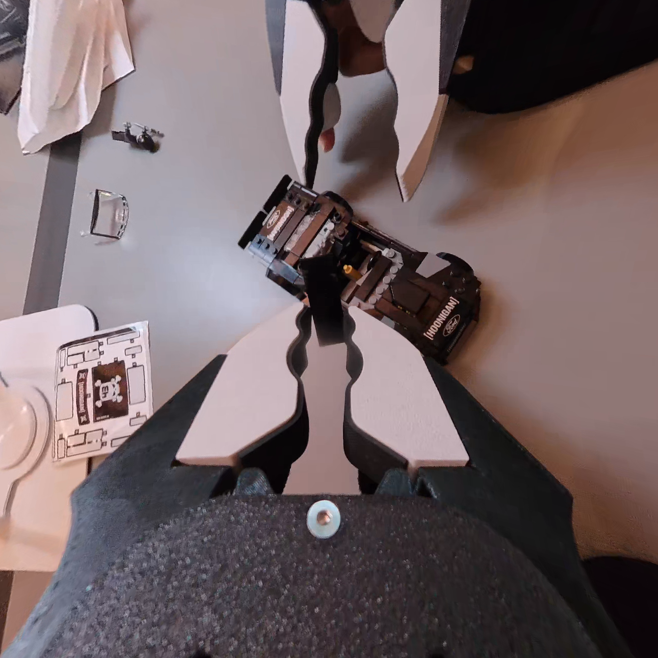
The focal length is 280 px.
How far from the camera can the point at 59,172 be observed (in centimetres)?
31.5

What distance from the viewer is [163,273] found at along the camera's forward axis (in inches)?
10.06

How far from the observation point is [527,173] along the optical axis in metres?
0.192

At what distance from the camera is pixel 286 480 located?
0.195 metres

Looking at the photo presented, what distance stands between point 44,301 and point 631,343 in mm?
490

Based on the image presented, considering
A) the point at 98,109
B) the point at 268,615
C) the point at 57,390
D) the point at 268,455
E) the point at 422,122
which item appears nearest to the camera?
the point at 268,615

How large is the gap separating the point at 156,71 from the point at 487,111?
0.345 m

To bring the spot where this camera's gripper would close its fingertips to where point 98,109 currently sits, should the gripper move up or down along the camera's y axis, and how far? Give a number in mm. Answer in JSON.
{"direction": "up", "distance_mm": 242}

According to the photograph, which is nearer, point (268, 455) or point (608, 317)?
point (268, 455)

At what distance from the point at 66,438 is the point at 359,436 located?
29.4 cm

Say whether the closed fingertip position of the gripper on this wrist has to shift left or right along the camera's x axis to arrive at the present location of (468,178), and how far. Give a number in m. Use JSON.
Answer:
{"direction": "right", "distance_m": 0.103}

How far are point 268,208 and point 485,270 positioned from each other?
6.34 inches

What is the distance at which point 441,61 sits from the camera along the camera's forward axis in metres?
0.133

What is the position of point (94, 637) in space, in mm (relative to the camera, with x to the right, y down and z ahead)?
(-31, 41, 37)

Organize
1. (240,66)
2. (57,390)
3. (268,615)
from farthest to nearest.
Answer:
(240,66) → (57,390) → (268,615)

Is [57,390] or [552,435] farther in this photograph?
[57,390]

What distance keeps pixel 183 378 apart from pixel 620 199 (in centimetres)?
33.7

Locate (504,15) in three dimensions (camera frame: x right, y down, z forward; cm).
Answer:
(12.3, -22.0, 19.3)

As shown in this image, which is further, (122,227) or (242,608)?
(122,227)

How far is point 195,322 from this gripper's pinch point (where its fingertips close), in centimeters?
14.9

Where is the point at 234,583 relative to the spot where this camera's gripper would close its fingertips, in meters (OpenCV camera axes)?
(-0.013, 0.048, -0.102)

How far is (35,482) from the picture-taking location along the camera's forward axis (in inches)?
9.63

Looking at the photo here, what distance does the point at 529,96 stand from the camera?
0.192 meters

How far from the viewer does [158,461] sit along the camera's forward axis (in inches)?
2.41

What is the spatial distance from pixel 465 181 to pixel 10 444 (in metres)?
0.445

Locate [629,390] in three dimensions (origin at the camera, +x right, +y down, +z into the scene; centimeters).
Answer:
(17.3, 3.5, 15.9)

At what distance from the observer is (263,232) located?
0.673 feet
